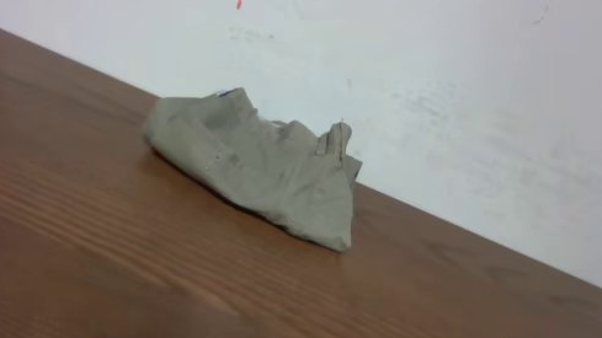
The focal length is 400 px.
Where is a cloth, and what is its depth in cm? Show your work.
Pixel: (281, 170)
Edge pixels: (148, 119), (351, 191)
Span in pixels = √((351 - 148)² + (191 - 119)²) = 215 px
Actual span ≈ 24.9 cm
Depth = focal length · actual span / span in pixels = 400 · 24.9 / 215 = 46.3 cm
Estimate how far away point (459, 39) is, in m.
0.517
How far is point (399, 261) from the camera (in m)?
0.487
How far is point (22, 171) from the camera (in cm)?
36.8
